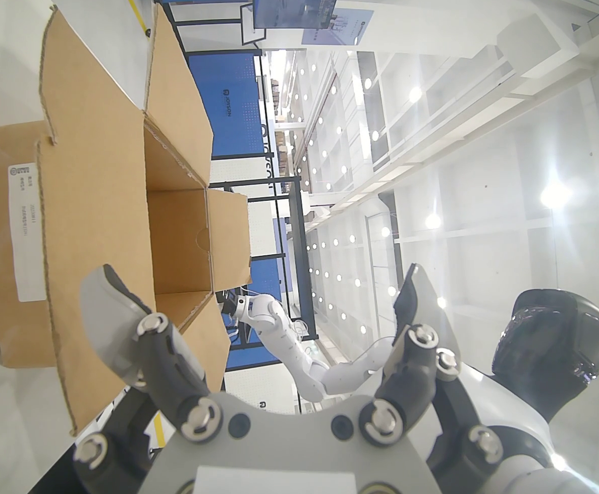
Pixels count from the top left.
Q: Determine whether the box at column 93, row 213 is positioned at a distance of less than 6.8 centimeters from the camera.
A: No
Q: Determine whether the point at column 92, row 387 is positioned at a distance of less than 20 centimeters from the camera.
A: Yes
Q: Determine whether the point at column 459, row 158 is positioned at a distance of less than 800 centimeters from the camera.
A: Yes
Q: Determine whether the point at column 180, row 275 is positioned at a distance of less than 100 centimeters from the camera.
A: Yes
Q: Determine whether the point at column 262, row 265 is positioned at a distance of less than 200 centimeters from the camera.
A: No
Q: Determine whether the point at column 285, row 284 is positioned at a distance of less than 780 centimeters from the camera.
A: Yes
